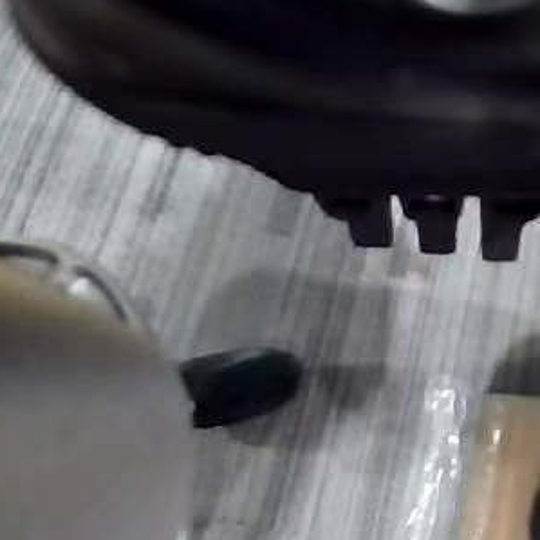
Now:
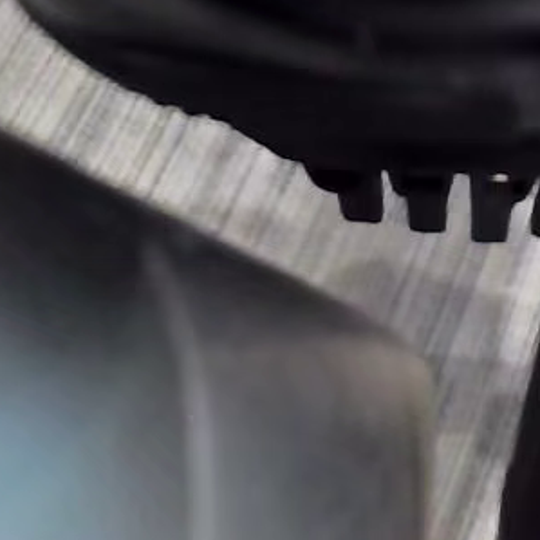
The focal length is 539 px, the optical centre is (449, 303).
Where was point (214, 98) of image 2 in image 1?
on the gripper
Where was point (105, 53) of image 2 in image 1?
on the gripper
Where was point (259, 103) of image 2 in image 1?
on the gripper
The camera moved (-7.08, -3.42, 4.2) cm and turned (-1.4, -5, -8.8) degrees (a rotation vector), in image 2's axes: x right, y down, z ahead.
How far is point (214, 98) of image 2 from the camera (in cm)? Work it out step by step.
Match in image 1: it moves with the camera, so can't triangulate
Depth by eye ≈ 5.6 cm
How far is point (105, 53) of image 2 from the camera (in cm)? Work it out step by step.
Match in image 1: it moves with the camera, so can't triangulate
Depth by eye ≈ 5.1 cm
